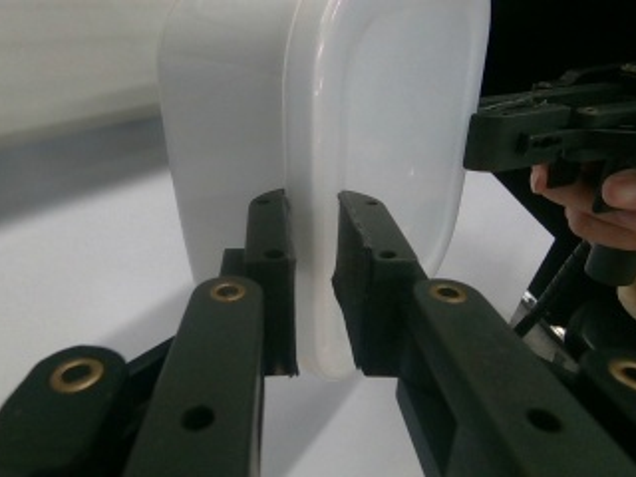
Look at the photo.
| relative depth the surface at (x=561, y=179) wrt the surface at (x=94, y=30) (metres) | -0.059 |
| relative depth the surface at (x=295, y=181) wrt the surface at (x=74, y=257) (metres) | -0.101 |
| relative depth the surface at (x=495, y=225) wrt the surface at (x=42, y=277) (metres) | 0.282 |
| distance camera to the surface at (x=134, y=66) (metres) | 0.296 |
